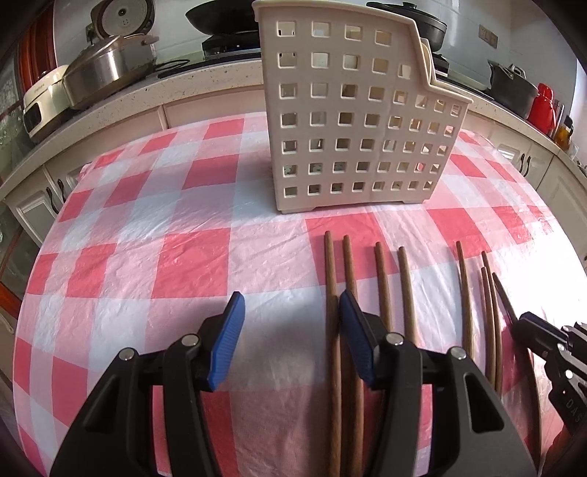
Between the surface at 234,313 and the surface at 233,187, what's the distance (mm)? Roughly is fine.
=> ~132 mm
depth from camera for the surface at 293,131
Use mm. Roughly is fine.
=> Estimated at 121 mm.
Of the surface at 132,271 and the surface at 396,203, which one is farther from the camera?
=> The surface at 396,203.
Is it the case that the surface at 154,329 is closer to the camera than the surface at 233,187? Write 1 for yes and 0 for no.
=> 1
